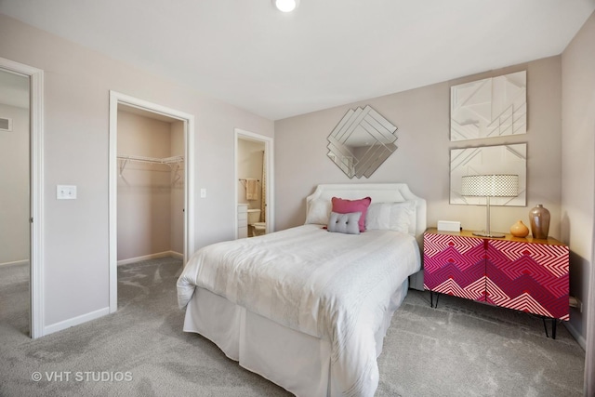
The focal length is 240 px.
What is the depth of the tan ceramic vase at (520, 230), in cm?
220.7
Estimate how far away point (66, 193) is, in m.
2.080
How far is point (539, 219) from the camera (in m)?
2.123
